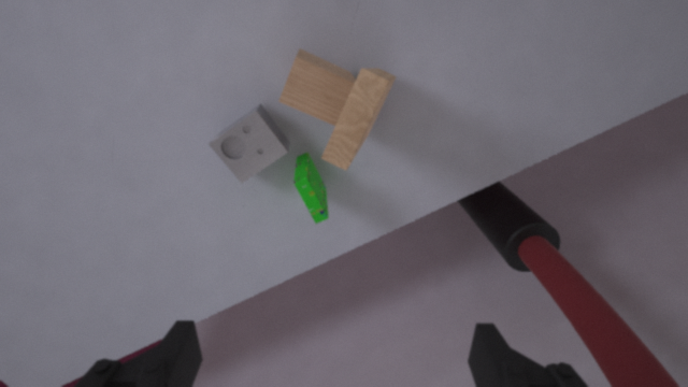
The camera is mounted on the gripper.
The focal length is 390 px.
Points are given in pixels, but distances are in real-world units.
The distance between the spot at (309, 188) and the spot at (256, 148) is 3.6 inches.
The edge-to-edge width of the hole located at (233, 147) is 1.2 inches.
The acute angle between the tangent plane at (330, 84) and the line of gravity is 90 degrees.
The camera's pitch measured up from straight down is 24 degrees.
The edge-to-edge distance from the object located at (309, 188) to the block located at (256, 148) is 0.8 inches.
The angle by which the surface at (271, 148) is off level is 0 degrees.
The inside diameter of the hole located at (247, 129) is 0.4 inches.
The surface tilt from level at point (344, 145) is 14 degrees.
